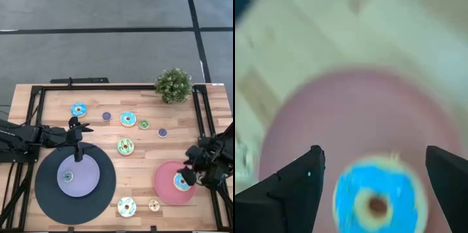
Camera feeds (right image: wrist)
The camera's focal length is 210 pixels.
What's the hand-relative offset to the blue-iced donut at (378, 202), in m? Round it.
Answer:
right 0.01, down 0.06, forward 0.03
